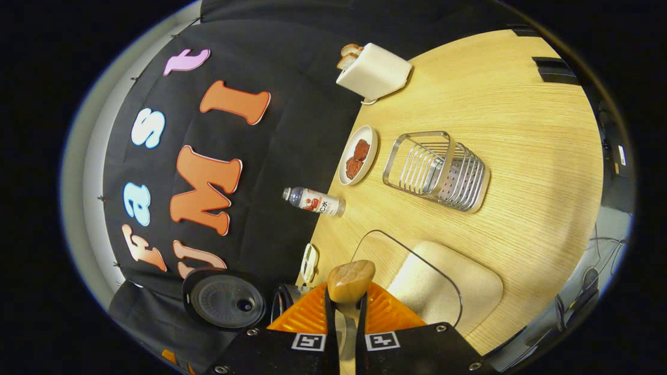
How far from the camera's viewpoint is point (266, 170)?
29.08 inches

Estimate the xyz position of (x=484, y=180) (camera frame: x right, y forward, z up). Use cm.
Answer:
(17.8, 17.7, 1.2)

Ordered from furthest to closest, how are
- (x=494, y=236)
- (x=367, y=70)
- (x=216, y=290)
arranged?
(x=367, y=70), (x=216, y=290), (x=494, y=236)

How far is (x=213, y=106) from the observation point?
2.004 feet

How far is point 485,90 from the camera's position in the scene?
0.642ft

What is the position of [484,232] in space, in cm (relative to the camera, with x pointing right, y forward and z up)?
(18.0, 17.2, -5.9)

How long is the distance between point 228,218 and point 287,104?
59.2 cm

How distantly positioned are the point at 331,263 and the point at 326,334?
54.5cm

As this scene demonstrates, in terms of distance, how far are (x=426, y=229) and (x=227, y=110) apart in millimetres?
808

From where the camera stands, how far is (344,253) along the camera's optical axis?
510 millimetres

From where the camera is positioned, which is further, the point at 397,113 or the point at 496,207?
the point at 397,113

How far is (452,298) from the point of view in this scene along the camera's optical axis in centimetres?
15.4

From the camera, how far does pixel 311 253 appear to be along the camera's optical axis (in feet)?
2.40

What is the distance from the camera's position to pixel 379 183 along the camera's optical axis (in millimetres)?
451

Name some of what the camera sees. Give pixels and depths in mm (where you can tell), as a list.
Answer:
- plate [358, 154]: 585 mm
- toaster [375, 71]: 392 mm
- wooden spoon [350, 280]: 102 mm
- metal wire chopstick holder [437, 170]

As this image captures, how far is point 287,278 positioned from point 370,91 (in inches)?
39.74

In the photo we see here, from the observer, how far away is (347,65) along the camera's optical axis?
1.395 feet

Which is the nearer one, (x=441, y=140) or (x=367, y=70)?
(x=441, y=140)
